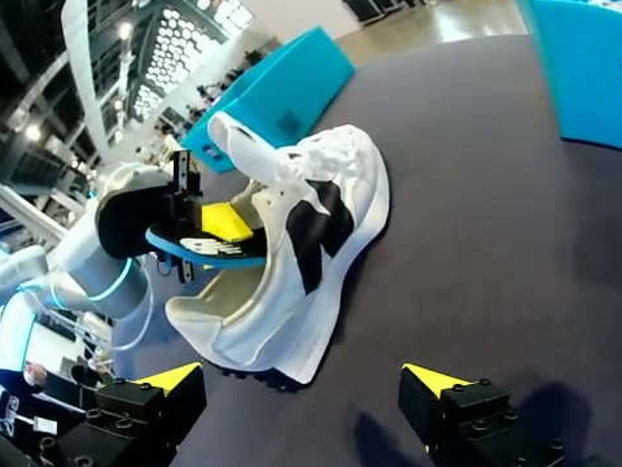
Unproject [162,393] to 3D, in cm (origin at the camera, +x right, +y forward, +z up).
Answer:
(-4.9, 6.8, -5.1)

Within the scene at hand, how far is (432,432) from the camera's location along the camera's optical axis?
70 mm

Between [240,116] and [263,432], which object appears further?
[240,116]

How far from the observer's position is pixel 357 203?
242mm

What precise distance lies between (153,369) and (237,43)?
7.146 m

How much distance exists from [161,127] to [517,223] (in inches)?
291.35

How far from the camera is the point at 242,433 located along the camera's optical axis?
21.2 cm

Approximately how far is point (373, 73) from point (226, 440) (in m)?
0.652

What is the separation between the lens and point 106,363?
2.601m

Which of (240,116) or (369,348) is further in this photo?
(240,116)

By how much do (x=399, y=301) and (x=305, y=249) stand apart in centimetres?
8.5

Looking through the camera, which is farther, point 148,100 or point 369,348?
point 148,100

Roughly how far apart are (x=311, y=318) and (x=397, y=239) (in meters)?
0.104

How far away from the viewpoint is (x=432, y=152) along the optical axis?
0.270m

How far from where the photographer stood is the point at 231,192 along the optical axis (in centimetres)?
57.1

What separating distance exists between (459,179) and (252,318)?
0.716 ft

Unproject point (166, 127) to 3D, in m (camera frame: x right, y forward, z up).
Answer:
(-3.578, 5.855, 2.790)

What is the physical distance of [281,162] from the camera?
219 mm

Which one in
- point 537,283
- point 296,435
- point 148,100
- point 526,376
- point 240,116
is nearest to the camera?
point 526,376

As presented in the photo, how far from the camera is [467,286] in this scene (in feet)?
0.571

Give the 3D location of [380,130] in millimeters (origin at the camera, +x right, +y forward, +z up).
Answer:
(96, 353, 145)

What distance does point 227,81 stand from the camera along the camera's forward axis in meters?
5.892

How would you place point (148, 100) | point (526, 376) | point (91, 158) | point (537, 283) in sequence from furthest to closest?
point (148, 100) > point (91, 158) > point (537, 283) > point (526, 376)
